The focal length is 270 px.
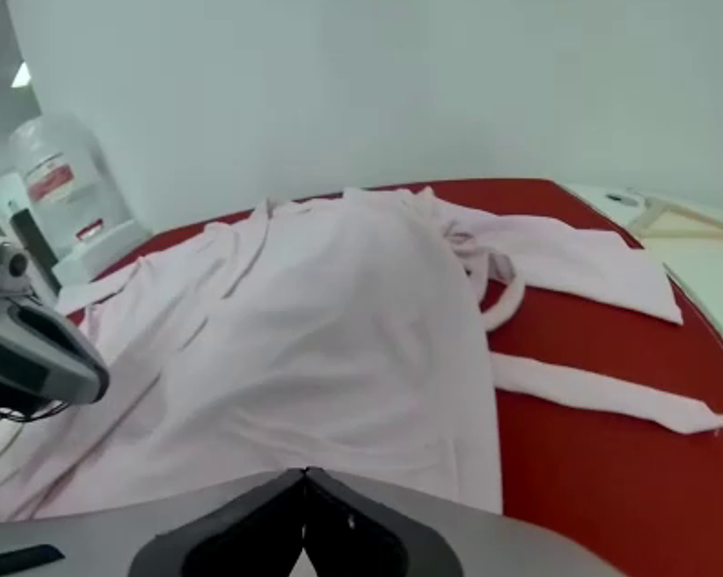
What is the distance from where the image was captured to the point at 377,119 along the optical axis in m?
0.58

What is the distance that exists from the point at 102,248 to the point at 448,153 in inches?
39.40

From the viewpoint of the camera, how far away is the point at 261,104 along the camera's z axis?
589mm

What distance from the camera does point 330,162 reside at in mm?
646

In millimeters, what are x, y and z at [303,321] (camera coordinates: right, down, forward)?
(-49, 28, 231)

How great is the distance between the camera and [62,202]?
0.55 metres

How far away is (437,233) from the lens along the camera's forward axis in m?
0.30

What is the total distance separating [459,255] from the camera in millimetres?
287

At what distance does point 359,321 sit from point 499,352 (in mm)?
105

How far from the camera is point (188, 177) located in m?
0.71

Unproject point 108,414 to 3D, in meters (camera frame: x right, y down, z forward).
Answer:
(-0.214, 0.102, 0.157)

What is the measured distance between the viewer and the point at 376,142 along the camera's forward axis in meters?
0.61

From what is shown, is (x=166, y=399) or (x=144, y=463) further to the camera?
(x=166, y=399)

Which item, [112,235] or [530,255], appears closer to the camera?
[530,255]

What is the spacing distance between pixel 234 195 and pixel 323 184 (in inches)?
10.54

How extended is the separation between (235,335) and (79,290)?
59.6 centimetres
